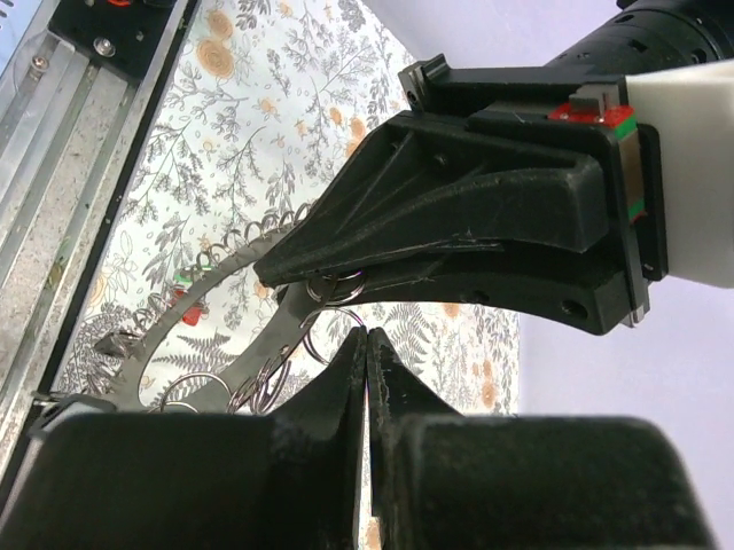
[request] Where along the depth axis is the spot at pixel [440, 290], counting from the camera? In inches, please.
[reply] 6.0 inches
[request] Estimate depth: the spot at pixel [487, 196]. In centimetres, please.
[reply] 11.9 centimetres
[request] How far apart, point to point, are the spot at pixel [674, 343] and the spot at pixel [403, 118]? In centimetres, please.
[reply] 71.1 centimetres
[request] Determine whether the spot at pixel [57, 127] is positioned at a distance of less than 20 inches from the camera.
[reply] yep
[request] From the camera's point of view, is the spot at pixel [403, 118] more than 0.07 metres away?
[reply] yep
